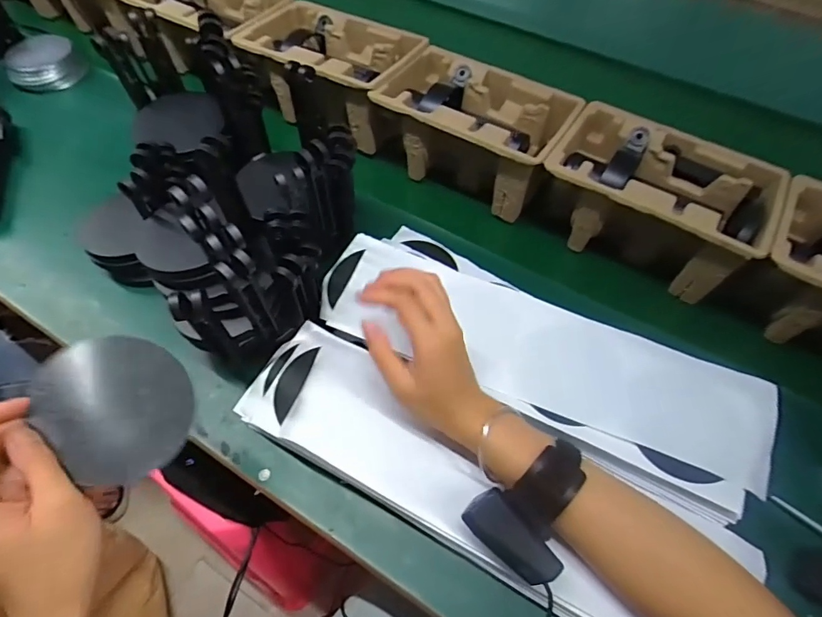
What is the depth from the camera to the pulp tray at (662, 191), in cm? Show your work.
Edge pixels: (543, 164), (770, 246)
Physical size across the view ≈ 27.5 cm
Size in pixels = √((770 − 543)² + (246 − 164)²) = 241 px
Focal length ≈ 470 px
Distance = focal length × physical size / size in pixels = 470 × 27.5 / 241 = 53.6 cm
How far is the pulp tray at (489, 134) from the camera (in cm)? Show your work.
Edge pixels: (368, 93), (540, 171)
Physical size across the view ≈ 24.2 cm
Size in pixels = √((540 − 368)² + (171 − 93)²) = 189 px
Distance = focal length × physical size / size in pixels = 470 × 24.2 / 189 = 60.2 cm
